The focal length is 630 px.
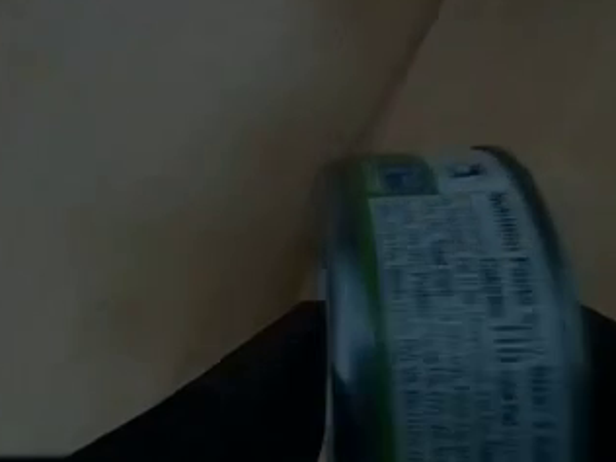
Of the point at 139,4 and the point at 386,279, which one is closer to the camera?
the point at 386,279

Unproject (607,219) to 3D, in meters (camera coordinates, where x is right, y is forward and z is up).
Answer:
(0.082, 0.165, 0.003)

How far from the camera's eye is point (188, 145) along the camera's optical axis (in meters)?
0.158

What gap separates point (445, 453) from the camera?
2.97 inches

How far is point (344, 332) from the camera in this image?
3.17 inches

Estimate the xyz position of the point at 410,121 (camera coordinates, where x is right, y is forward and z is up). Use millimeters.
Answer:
(26, 160, 28)

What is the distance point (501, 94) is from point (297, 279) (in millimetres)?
72

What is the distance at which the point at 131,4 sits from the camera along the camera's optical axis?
15.4 cm

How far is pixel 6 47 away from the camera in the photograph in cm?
15.4

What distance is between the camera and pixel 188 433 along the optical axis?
0.208ft

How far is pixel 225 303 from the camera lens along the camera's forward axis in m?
0.163

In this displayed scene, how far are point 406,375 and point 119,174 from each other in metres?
0.105

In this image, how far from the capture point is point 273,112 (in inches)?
6.22

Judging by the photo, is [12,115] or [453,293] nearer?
[453,293]

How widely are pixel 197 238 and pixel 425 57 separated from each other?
0.073 metres

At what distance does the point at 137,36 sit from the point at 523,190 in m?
0.106

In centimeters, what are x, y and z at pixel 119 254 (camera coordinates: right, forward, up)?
(-4.5, 16.0, -0.6)

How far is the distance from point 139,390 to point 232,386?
9.9cm

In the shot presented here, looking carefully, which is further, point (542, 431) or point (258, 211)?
point (258, 211)

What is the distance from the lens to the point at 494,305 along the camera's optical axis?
7.9cm
